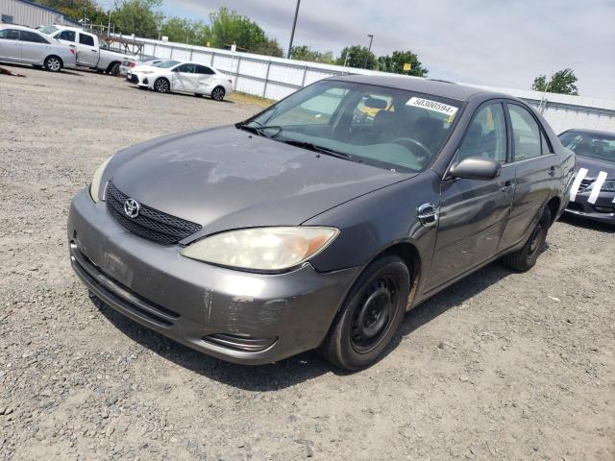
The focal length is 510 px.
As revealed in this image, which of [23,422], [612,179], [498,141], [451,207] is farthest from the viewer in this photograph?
[612,179]

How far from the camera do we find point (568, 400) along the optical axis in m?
3.11

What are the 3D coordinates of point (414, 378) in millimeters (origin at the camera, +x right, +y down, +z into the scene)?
(637, 882, 3021)

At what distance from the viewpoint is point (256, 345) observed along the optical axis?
7.91ft

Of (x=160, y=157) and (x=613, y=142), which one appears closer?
(x=160, y=157)

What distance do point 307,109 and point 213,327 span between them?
7.33 ft

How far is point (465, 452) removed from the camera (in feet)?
8.17

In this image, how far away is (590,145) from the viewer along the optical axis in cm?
868

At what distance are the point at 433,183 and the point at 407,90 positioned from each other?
3.30 ft

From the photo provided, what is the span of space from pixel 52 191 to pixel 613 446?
17.1 feet

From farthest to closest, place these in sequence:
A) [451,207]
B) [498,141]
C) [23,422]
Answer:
1. [498,141]
2. [451,207]
3. [23,422]

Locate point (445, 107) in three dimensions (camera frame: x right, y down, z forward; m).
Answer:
(0.96, -0.86, 3.56)

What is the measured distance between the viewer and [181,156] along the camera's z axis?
121 inches

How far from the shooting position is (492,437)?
2637mm

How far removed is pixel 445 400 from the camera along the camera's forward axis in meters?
2.88

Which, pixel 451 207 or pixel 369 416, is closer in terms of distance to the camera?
pixel 369 416

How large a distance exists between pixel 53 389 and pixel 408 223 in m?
1.99

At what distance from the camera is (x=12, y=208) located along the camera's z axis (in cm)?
457

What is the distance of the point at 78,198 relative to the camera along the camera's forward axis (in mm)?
3068

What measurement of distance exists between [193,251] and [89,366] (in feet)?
2.86

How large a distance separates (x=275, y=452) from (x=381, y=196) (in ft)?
4.54

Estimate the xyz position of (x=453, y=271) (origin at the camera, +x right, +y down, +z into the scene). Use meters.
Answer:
(1.02, 0.29, 3.57)
